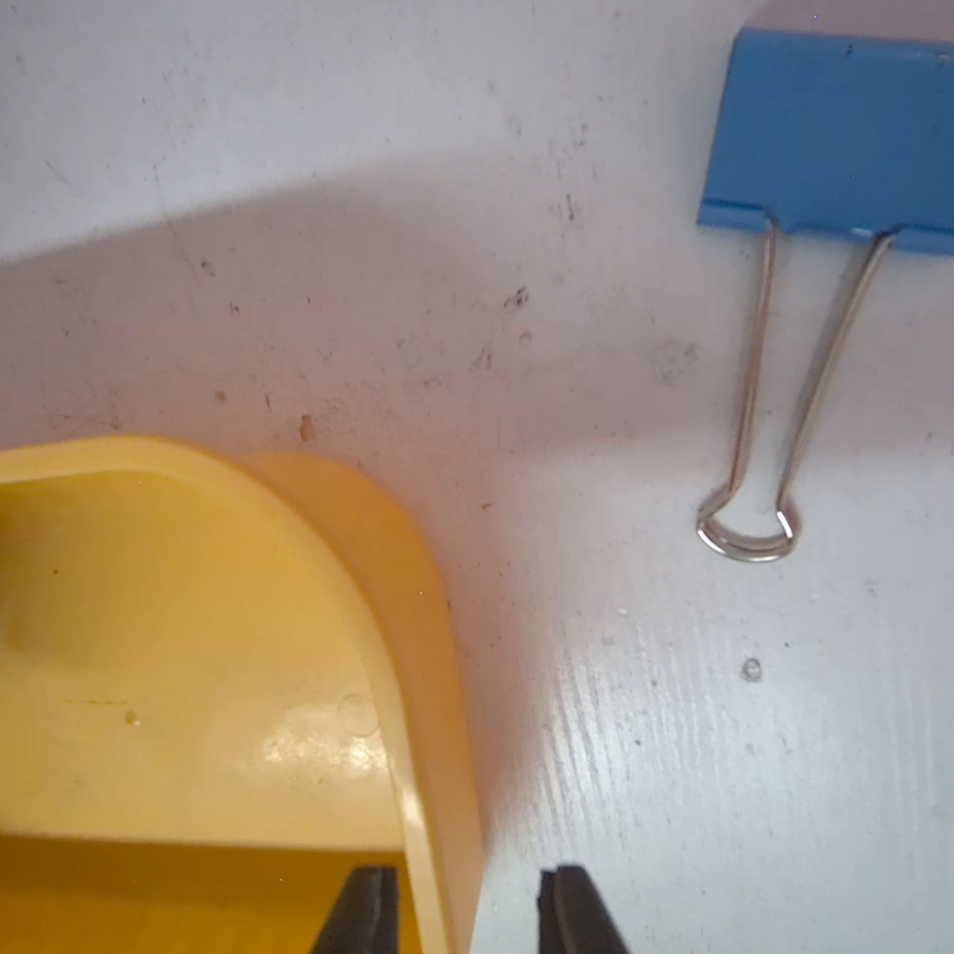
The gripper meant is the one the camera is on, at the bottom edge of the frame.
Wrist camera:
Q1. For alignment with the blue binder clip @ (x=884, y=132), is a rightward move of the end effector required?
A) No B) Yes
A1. B)

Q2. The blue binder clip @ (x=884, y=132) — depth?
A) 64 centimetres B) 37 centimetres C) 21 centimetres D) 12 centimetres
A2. D)

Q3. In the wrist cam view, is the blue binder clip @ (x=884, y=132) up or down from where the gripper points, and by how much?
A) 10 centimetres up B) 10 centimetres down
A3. A)

